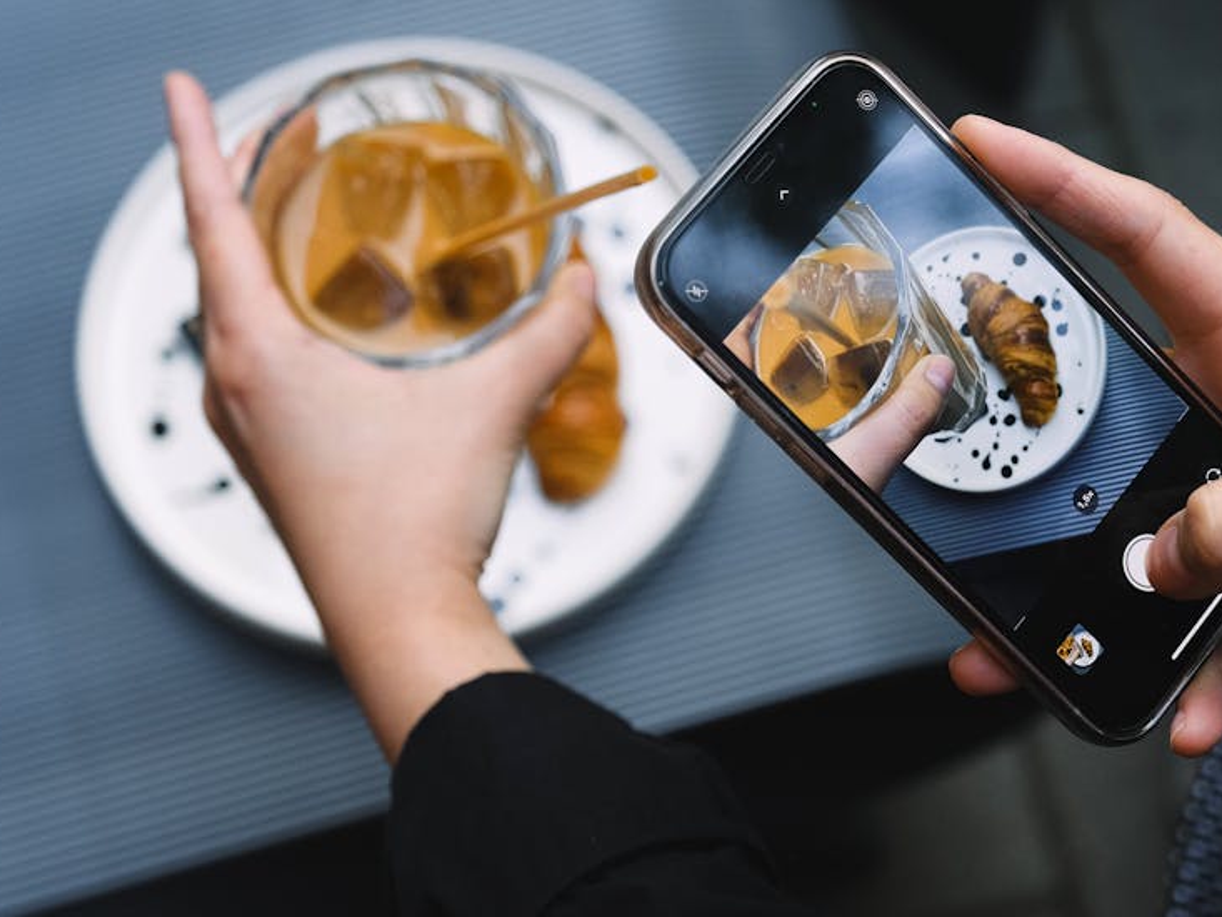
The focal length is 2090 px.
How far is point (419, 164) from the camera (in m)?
0.635
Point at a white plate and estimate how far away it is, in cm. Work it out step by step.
Position in the image: (532, 529)
Edge pixels: (82, 399), (677, 349)
Size in pixels = sqrt((677 - 82)^2 + (399 - 349)^2) = 597 px
Physical size ≈ 18.9 cm
Distance = focal length * physical size / size in pixels = 2090 * 18.9 / 597 = 66.2 cm
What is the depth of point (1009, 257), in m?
0.603
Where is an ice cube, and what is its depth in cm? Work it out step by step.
Position in the image: (375, 180)
Edge pixels: (374, 130), (379, 239)
Size in pixels = sqrt((379 - 374)^2 + (239 - 130)^2) = 109 px
Physical size ≈ 3.3 cm
Distance = focal length * physical size / size in pixels = 2090 * 3.3 / 109 = 63.3 cm
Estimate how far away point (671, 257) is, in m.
0.571
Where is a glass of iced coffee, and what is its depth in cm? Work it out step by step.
Position in the image: (409, 210)
Edge pixels: (269, 130), (542, 287)
Size in pixels = sqrt((542 - 269)^2 + (287 - 130)^2) = 315 px
Physical size ≈ 9.5 cm
Distance = focal length * physical size / size in pixels = 2090 * 9.5 / 315 = 63.0 cm
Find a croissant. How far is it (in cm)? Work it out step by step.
Position in the image: (582, 420)
Edge pixels: (565, 501), (579, 244)
Size in pixels = sqrt((579 - 565)^2 + (501 - 244)^2) = 257 px
Physical size ≈ 8.0 cm
Distance = focal length * physical size / size in pixels = 2090 * 8.0 / 257 = 65.1 cm
